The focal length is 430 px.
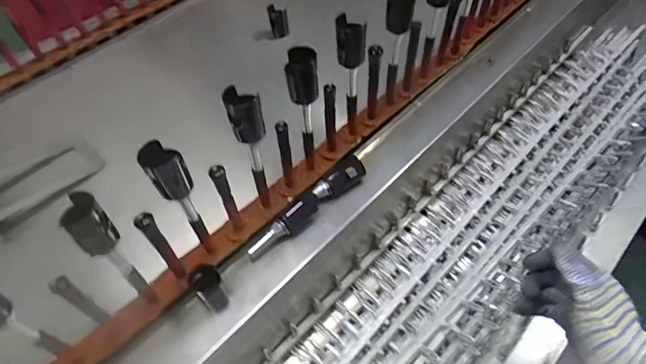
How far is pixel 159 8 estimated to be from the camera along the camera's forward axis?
3.330 ft

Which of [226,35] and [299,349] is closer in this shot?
[299,349]

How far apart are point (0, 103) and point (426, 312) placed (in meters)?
0.942

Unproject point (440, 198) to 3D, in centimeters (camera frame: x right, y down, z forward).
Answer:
(23.7, 3.3, 86.5)

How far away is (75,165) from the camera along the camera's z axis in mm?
773

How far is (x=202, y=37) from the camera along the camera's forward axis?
1037 mm

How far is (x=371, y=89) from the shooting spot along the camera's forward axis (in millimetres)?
720

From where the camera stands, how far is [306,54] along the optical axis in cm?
52.6

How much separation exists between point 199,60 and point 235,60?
0.302ft

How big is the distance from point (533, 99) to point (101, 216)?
96.1cm

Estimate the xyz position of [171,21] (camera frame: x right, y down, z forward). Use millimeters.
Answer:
(-361, -383, 1018)

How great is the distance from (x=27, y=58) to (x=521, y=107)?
108.4cm

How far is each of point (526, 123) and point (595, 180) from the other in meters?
0.185

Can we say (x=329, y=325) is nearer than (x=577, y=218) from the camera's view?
Yes

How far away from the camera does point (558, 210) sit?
31.78 inches

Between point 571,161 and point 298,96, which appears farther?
point 571,161

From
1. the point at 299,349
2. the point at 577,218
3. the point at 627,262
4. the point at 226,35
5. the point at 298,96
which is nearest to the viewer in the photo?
the point at 298,96

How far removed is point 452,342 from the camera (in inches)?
27.26

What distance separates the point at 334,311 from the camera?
76.0 cm

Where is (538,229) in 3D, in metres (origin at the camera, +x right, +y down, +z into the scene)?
(0.402, 0.088, 0.799)

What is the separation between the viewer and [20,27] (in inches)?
34.03

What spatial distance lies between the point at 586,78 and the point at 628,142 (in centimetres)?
21.8

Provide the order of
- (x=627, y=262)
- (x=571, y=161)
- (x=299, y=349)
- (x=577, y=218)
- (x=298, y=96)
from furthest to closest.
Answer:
(x=627, y=262) > (x=571, y=161) > (x=577, y=218) > (x=299, y=349) > (x=298, y=96)
